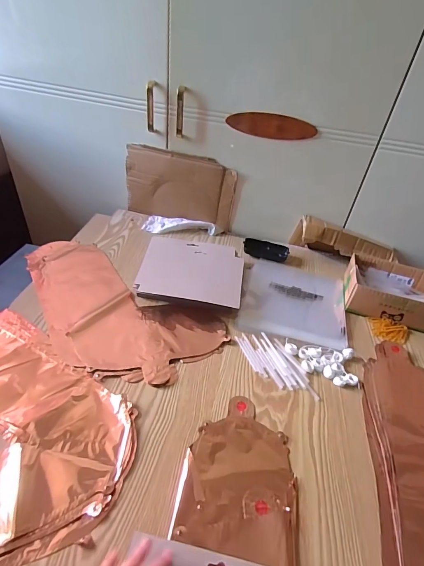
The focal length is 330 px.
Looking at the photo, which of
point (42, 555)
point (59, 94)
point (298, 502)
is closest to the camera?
point (42, 555)

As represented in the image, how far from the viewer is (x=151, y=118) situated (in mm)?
744

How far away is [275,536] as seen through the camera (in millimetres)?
374

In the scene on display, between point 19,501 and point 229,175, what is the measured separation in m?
0.716

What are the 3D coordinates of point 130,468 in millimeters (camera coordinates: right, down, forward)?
(-103, 235, 414)

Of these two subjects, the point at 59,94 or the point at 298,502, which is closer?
the point at 298,502

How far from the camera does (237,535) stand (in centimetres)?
37.1

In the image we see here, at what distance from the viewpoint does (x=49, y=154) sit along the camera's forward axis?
1.047m

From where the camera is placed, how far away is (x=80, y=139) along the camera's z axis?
109.2cm

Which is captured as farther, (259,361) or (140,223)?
(140,223)

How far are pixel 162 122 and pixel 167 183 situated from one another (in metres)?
0.142

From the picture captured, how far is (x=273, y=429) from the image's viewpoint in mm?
473

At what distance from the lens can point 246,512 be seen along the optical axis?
1.272 ft

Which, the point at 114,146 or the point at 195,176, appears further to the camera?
the point at 114,146

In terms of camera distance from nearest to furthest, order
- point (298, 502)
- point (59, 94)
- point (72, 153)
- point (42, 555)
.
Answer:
point (42, 555), point (298, 502), point (59, 94), point (72, 153)

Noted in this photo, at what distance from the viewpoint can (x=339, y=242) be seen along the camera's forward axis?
79.6 centimetres

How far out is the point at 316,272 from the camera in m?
0.791

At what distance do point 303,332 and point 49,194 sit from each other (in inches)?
37.73

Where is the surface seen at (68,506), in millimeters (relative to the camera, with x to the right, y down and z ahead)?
(-164, 256, 373)

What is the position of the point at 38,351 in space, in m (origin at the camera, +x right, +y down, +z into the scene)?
(-0.283, 0.111, 0.533)

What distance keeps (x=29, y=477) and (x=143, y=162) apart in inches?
27.09

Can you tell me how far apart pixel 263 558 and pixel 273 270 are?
1.749 feet

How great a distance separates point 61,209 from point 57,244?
0.456 meters
